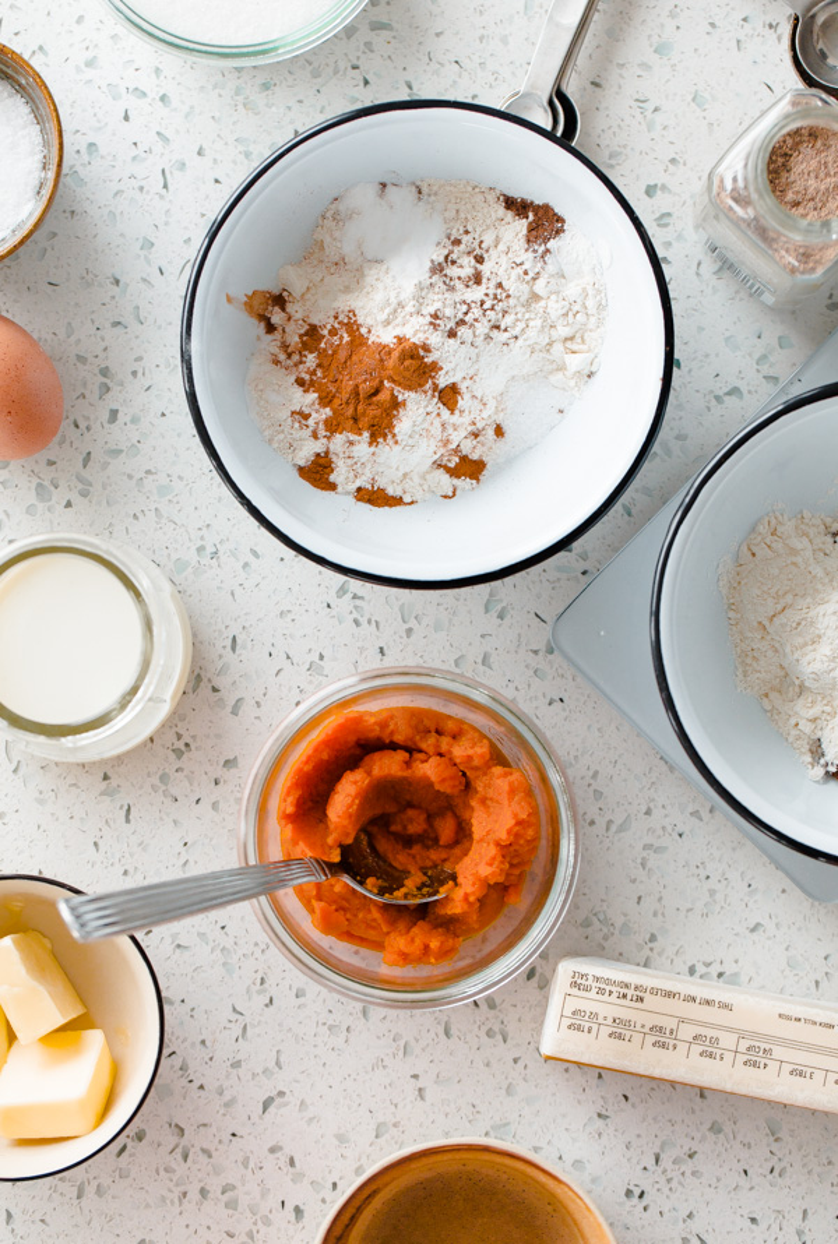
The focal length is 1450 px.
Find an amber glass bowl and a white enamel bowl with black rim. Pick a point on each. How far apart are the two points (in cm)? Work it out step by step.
Amber glass bowl: at (479, 948), depth ~ 47.2 cm
White enamel bowl with black rim: at (504, 494), depth ~ 47.1 cm
Offset across the image ~ 14.8 cm
Depth offset = 47.2 - 47.1 = 0.1 cm
Total distance = sqrt(offset across the image**2 + depth offset**2) = sqrt(14.8**2 + 0.1**2) = 14.8 cm
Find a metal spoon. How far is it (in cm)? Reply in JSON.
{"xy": [240, 888], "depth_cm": 40.8}
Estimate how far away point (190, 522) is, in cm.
48.8
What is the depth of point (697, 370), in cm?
48.4
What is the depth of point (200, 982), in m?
0.486
